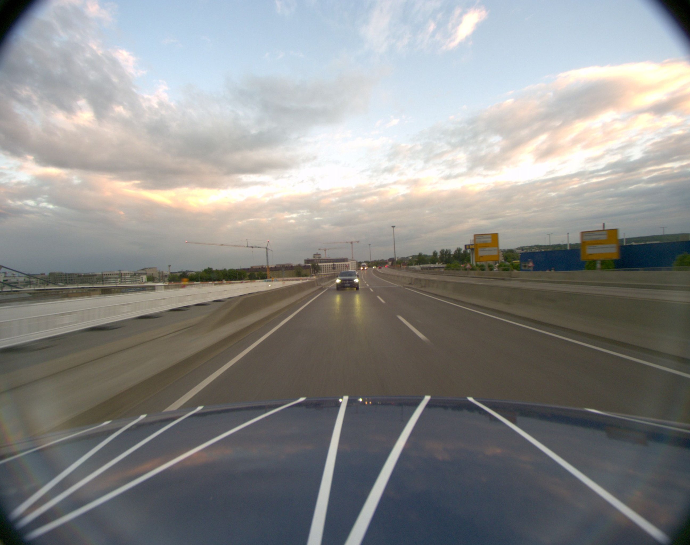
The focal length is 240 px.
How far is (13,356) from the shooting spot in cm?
546

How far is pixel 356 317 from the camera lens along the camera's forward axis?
8529 mm

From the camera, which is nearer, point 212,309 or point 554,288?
point 212,309

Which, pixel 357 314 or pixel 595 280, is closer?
pixel 357 314

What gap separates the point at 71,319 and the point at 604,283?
79.8 ft

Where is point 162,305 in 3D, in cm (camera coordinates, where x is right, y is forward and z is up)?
(-843, 1109, -140)

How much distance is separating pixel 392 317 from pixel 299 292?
8.40m

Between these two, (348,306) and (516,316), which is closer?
(516,316)

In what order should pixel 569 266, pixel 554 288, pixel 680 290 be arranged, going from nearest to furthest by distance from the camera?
1. pixel 680 290
2. pixel 554 288
3. pixel 569 266

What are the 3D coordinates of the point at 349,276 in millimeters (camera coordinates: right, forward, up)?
(254, 21419, -150)

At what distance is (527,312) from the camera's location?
7747 millimetres

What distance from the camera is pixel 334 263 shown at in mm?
42369

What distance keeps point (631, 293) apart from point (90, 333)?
21.9 m

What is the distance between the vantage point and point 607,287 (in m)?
13.6

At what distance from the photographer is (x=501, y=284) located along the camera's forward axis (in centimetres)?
1915

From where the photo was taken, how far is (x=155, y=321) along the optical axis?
32.2ft

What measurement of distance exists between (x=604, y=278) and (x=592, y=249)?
20582 mm

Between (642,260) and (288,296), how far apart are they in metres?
67.2

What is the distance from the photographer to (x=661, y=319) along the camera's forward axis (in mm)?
4418

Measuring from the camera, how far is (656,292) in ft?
36.9

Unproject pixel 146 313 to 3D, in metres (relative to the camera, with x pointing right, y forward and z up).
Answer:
(-8.32, 10.08, -1.57)

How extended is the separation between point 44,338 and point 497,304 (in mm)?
13895

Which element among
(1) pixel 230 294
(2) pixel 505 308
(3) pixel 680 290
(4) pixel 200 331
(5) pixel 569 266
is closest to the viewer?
(4) pixel 200 331
